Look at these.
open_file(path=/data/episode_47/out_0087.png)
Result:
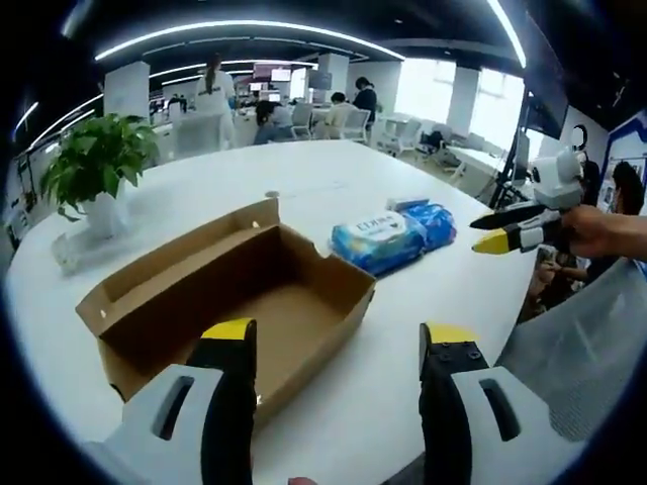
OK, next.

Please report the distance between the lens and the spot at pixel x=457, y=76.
about 338.2 centimeters
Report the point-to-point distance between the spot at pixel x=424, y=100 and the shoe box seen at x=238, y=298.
about 585.3 centimeters
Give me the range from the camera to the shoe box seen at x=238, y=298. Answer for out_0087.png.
about 26.8 centimeters
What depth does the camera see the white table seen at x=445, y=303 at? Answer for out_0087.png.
about 30.3 centimeters
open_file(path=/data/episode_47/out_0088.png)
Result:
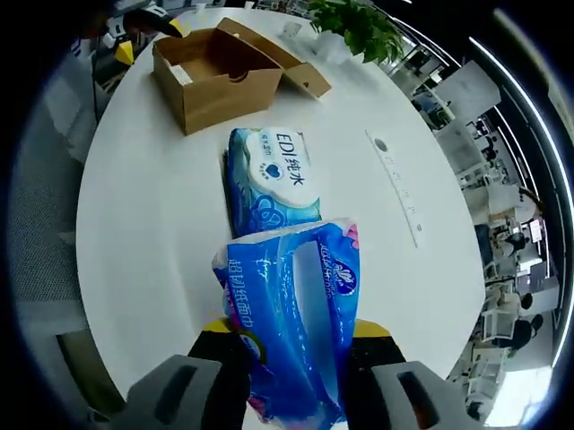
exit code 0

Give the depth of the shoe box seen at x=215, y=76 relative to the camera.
about 15.6 centimeters
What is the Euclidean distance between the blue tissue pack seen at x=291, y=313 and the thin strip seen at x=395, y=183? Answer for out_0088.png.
about 38.8 centimeters
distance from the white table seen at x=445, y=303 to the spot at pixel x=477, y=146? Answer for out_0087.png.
about 493.4 centimeters
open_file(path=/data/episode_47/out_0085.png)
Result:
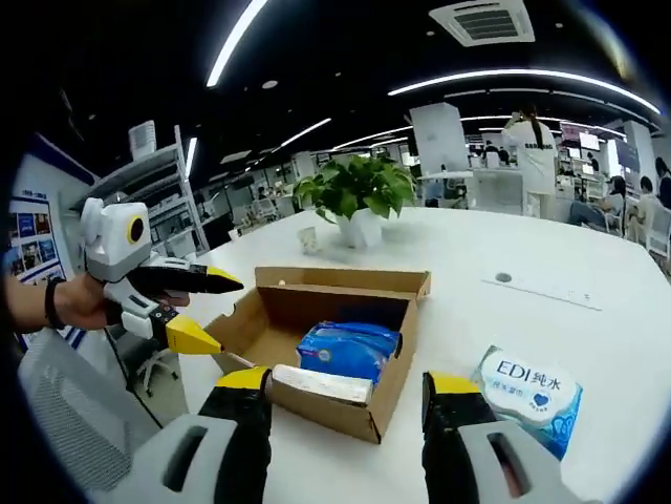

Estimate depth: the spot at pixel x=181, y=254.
about 173.0 centimeters
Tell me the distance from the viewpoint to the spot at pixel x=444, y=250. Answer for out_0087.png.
about 42.2 centimeters
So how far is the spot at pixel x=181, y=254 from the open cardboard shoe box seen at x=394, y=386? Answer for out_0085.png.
about 227.2 centimeters
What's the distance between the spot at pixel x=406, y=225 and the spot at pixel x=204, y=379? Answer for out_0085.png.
about 84.2 centimeters
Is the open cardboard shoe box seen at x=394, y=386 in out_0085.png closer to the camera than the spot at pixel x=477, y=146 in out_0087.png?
yes
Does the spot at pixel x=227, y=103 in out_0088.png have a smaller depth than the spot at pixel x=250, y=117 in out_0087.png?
yes
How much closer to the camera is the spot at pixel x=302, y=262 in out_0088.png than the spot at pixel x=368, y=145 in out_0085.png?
523.5 centimeters
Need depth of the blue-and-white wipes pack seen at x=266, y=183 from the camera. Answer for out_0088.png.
about 16.7 centimeters
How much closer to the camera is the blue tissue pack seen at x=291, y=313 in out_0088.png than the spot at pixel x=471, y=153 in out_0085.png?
471.1 centimeters
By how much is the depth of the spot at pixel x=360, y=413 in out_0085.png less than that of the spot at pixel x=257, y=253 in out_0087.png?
11.9 centimeters
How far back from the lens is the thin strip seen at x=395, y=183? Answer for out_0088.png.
about 36.4 centimeters
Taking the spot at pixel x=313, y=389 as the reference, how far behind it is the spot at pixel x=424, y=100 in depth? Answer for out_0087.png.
about 411.3 centimeters
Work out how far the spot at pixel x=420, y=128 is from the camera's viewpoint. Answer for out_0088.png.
about 59.8 centimeters
